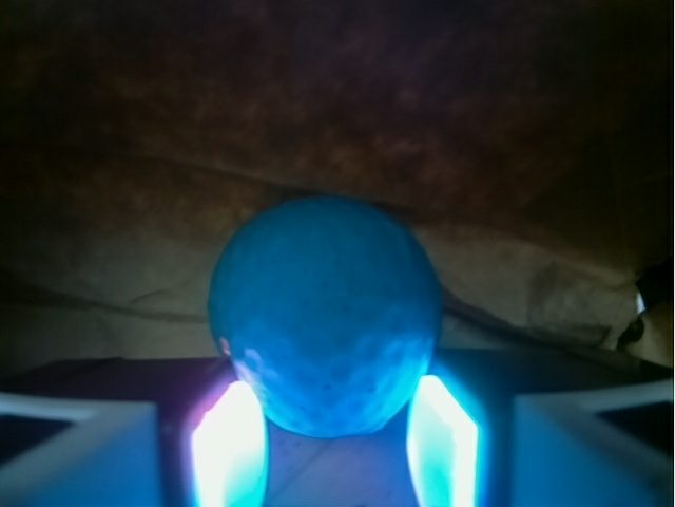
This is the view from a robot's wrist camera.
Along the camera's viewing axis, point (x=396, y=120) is 7.6 cm out.
